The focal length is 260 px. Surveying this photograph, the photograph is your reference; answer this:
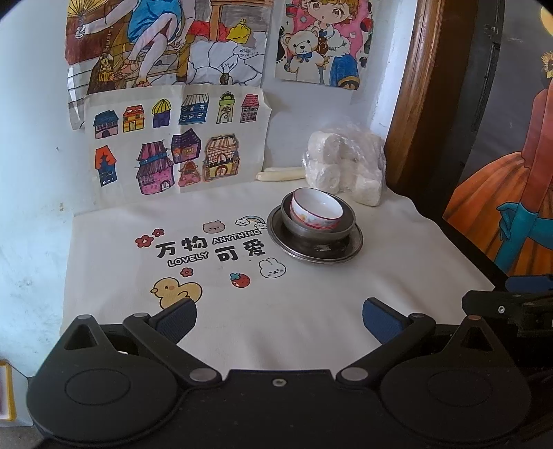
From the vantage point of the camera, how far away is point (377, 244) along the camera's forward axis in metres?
0.468

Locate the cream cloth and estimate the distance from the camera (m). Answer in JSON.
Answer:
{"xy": [311, 311], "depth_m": 0.337}

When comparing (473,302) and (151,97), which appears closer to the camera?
(473,302)

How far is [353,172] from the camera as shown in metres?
0.550

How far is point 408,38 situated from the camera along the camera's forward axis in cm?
45.2

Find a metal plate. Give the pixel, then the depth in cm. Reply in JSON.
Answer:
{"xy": [315, 250], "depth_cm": 39.3}

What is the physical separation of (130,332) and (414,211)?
64.9 cm

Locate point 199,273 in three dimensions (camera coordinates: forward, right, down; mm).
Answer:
(362, -116, 52)

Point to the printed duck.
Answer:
[176,292]

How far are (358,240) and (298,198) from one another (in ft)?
0.408

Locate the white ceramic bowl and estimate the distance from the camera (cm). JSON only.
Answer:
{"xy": [317, 209], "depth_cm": 41.1}

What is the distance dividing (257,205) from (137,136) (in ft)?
0.895

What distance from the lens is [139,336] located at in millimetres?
73

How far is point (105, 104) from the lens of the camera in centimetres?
32.3

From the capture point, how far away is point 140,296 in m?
0.312

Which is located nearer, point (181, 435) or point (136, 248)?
point (181, 435)

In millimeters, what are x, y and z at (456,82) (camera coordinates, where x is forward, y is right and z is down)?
(511, 509, -445)

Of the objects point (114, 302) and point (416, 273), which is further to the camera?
point (416, 273)

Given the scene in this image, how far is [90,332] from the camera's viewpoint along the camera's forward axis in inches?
2.80

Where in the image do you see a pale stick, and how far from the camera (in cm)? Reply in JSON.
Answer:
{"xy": [282, 173], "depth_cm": 58.9}

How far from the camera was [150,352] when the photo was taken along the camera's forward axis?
0.066 metres

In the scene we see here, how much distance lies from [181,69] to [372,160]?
43.1 cm

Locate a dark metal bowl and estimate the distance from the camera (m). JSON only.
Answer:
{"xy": [320, 228], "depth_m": 0.395}
